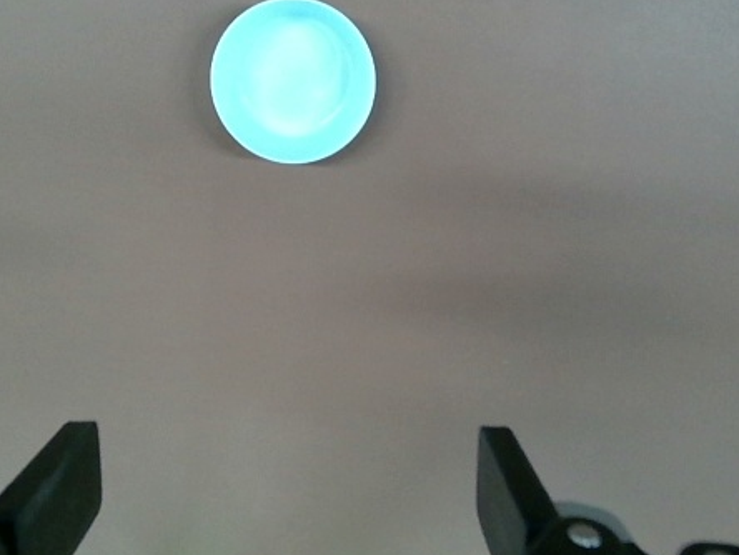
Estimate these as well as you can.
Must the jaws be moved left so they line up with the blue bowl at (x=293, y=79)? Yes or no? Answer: yes
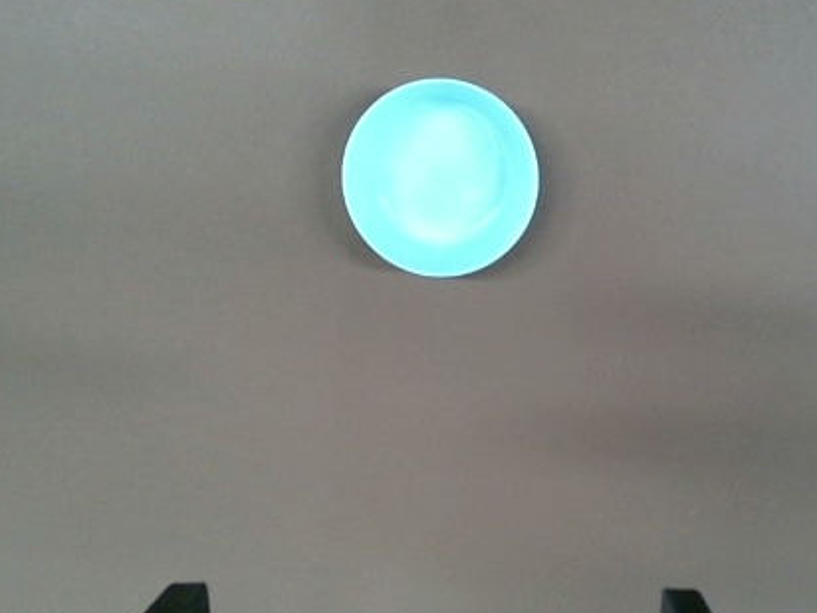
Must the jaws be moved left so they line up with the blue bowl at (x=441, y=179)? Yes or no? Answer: yes
